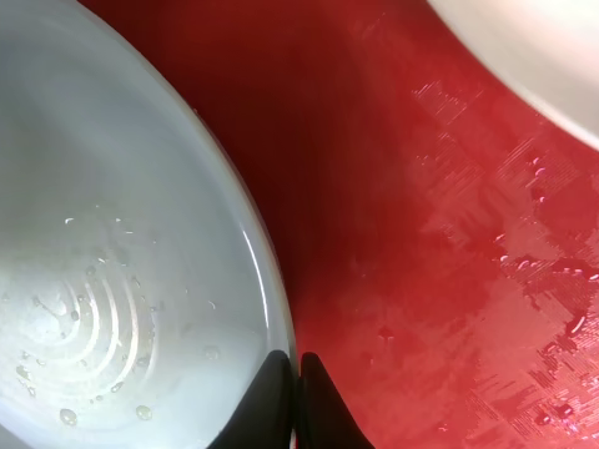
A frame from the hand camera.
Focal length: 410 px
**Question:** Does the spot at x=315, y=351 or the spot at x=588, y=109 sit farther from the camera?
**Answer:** The spot at x=315, y=351.

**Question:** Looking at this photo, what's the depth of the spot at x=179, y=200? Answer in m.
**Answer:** About 0.11m.

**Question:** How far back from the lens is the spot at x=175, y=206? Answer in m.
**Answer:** About 0.11m.

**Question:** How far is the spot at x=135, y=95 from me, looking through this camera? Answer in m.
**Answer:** About 0.10m.

